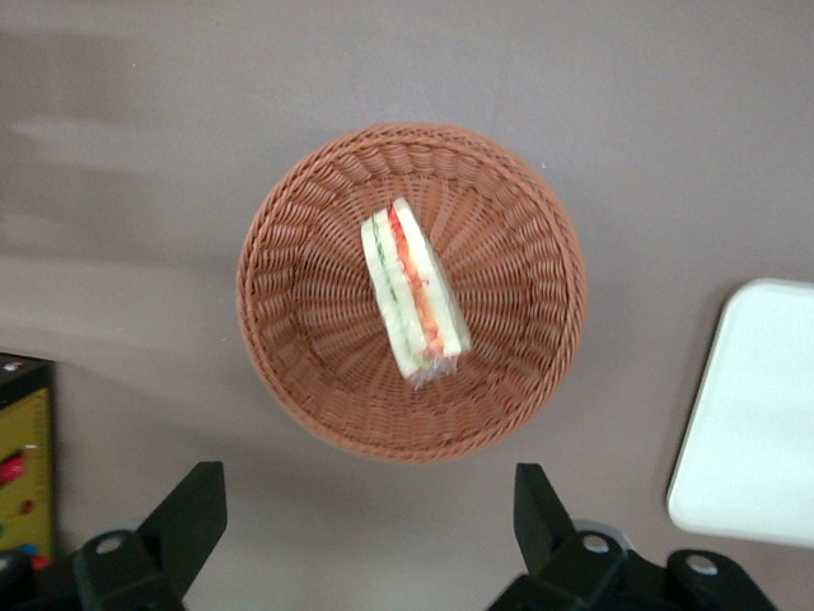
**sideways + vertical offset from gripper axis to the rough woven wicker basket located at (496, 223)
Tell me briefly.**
Shift 8.9 centimeters right and 8.4 centimeters up.

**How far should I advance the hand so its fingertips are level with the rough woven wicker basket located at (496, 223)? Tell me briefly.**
28.7 centimeters from the fingertips.

